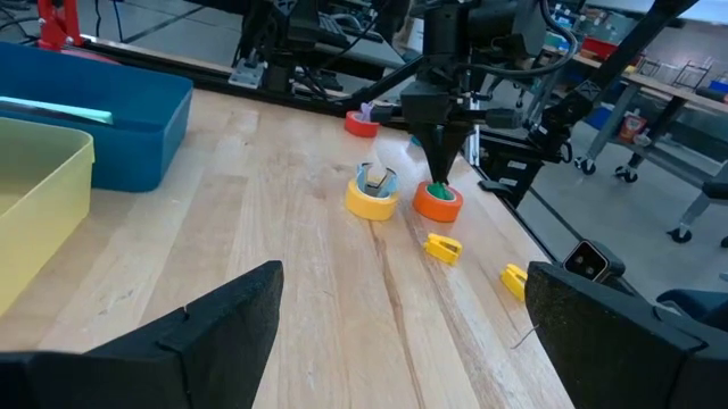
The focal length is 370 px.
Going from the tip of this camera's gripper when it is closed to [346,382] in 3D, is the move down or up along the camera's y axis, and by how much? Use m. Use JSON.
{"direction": "down", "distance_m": 0.098}

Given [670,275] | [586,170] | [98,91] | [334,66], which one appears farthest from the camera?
[586,170]

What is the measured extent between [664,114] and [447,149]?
3843 millimetres

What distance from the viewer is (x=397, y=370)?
266 mm

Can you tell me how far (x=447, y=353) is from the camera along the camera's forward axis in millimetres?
291

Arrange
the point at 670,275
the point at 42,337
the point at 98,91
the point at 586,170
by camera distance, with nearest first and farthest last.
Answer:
the point at 42,337 < the point at 98,91 < the point at 670,275 < the point at 586,170

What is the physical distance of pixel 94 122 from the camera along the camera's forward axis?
1.203ft

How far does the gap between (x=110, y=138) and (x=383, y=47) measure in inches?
37.80

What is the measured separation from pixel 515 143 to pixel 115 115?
28.84 inches

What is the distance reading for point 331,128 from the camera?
0.645 meters

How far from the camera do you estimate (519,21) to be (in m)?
0.353

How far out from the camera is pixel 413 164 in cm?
60.6

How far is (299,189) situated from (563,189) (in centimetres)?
317.6

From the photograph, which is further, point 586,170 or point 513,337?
point 586,170

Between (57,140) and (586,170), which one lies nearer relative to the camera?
(57,140)

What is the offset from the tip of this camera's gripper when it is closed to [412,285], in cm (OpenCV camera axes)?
(3.3, 5.4, 24.0)

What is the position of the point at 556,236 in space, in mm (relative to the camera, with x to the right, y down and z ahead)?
(1220, 182, 2357)

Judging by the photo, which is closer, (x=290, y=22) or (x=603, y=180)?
(x=290, y=22)

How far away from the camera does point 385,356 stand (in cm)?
27.3

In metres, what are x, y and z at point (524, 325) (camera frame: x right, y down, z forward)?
(0.147, 0.109, 0.342)

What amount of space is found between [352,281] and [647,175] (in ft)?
15.473

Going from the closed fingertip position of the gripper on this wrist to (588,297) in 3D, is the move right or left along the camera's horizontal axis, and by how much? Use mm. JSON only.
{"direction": "right", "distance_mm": 37}

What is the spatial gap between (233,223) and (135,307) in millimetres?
122

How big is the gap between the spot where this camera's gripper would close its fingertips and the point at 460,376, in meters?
0.207

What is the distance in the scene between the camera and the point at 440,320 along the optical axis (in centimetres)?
31.9

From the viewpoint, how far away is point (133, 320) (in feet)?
0.801

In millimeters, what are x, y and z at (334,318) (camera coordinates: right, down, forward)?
(-25, 87, 291)
